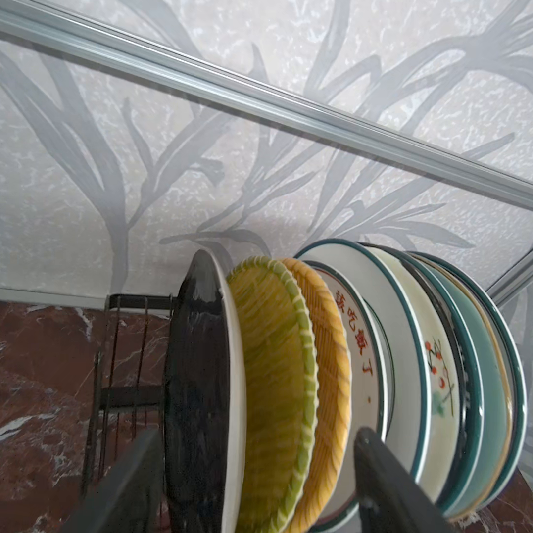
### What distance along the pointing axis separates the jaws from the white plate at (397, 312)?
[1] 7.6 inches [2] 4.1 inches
2

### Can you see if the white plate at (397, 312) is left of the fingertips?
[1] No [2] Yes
1

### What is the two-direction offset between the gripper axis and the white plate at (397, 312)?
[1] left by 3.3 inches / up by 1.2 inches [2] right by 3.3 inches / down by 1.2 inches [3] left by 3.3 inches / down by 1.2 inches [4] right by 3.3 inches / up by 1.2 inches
2

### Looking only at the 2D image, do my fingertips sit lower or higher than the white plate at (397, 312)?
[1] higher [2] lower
2

